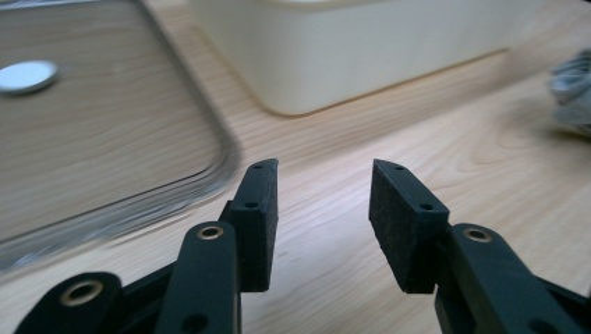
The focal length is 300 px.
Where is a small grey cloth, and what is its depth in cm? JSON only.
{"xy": [572, 73], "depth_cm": 17.7}
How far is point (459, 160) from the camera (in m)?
0.187
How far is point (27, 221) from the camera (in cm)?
13.8
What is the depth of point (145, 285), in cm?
6.1
